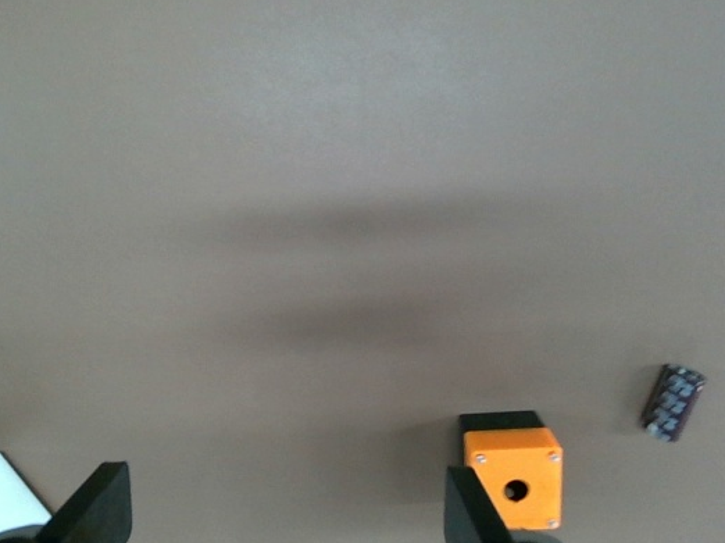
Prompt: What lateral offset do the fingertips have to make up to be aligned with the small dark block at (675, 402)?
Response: 311 millimetres to the right

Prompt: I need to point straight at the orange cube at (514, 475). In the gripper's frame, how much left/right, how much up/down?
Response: 167 millimetres to the right / 130 millimetres down

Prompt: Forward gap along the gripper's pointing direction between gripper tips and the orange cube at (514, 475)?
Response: 262 millimetres

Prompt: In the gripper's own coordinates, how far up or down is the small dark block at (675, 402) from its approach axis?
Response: 75 millimetres down

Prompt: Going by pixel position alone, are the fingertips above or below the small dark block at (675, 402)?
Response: below

